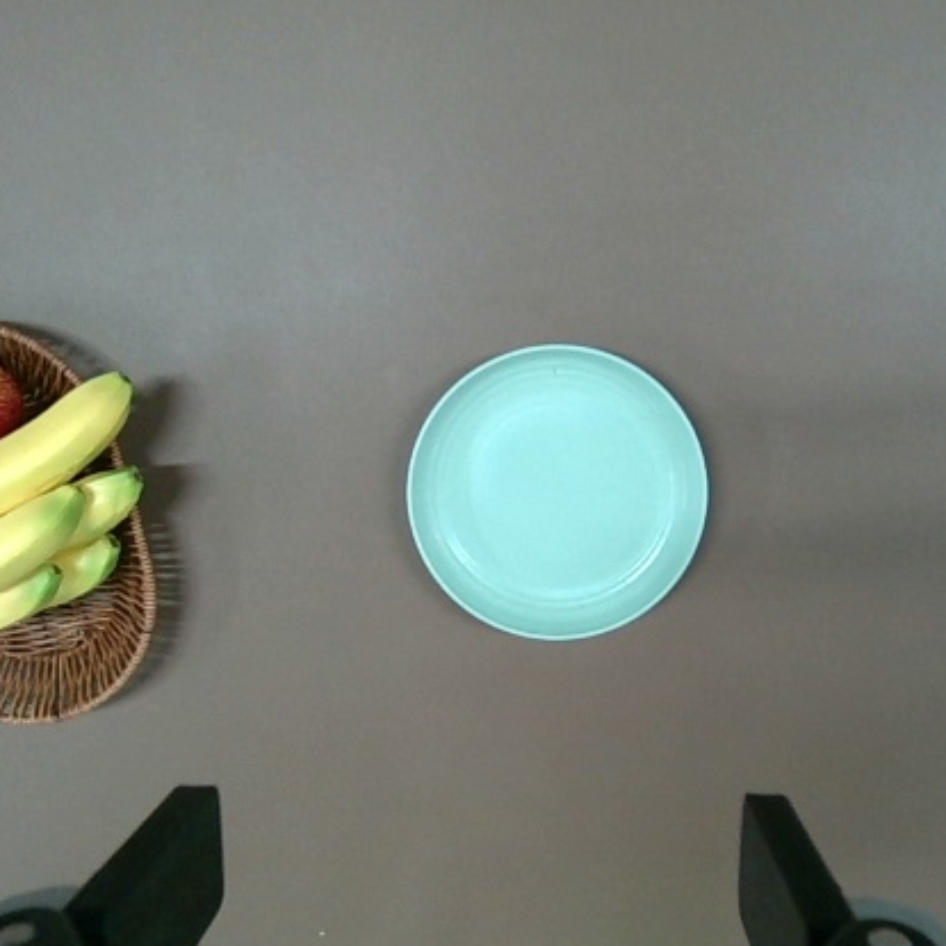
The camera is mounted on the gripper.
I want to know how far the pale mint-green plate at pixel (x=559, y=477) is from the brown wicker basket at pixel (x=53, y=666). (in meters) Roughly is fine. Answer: 0.38 meters
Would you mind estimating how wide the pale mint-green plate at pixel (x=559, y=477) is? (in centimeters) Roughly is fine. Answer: I'd estimate 20 centimeters.
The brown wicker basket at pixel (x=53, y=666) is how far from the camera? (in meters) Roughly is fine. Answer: About 0.62 meters.
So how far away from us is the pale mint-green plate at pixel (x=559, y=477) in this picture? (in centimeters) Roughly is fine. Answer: 61 centimeters from the camera.
